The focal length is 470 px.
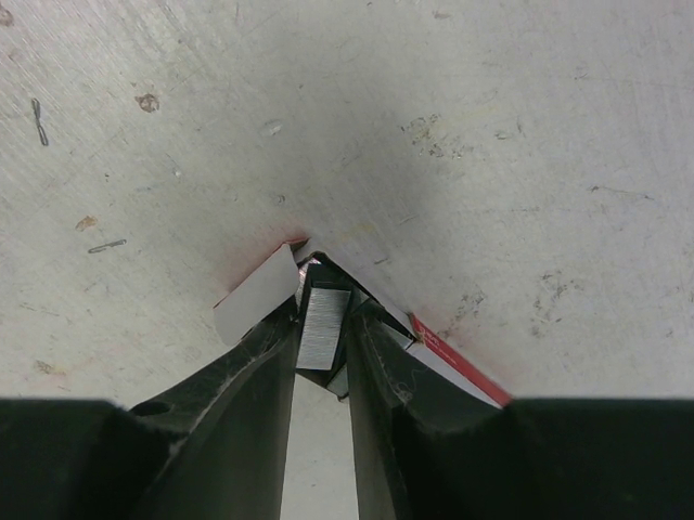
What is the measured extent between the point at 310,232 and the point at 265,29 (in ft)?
0.190

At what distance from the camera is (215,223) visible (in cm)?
14.1

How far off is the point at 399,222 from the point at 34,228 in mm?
110

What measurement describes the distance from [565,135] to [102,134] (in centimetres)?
12.9

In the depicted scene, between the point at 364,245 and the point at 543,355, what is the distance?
0.088 metres

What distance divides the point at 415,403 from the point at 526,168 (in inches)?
3.65

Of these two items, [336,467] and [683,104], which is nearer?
[683,104]

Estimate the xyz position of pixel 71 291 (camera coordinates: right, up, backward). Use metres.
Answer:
(-0.090, -0.010, -0.150)

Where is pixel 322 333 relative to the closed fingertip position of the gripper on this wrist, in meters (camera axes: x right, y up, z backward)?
(0.001, -0.006, -0.003)

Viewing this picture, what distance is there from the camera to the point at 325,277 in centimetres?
14.2

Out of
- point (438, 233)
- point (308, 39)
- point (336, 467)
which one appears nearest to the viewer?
point (308, 39)

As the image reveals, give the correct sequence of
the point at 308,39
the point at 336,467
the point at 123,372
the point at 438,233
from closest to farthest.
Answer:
the point at 308,39 < the point at 438,233 < the point at 123,372 < the point at 336,467

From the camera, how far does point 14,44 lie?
11.1cm

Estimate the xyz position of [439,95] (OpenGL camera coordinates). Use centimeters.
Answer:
(2.5, 4.4, -12.7)

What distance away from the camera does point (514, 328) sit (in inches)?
6.84

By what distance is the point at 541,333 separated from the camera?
0.578 feet

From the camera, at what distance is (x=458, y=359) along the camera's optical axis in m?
0.177

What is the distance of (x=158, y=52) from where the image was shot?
11.5 centimetres

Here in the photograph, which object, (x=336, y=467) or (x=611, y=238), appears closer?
(x=611, y=238)

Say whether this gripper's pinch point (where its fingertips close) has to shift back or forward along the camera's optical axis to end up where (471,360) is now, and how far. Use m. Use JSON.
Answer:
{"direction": "forward", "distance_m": 0.032}

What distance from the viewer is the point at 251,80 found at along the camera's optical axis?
12.0 cm

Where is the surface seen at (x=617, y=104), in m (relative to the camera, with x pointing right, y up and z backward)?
(0.075, 0.043, -0.132)

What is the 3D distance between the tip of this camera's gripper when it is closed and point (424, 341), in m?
0.040

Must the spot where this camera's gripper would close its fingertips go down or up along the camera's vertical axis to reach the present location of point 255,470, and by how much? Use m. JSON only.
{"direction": "down", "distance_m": 0.018}

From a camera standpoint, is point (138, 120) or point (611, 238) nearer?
point (138, 120)

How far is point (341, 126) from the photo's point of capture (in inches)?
5.06

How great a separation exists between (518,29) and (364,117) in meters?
0.044
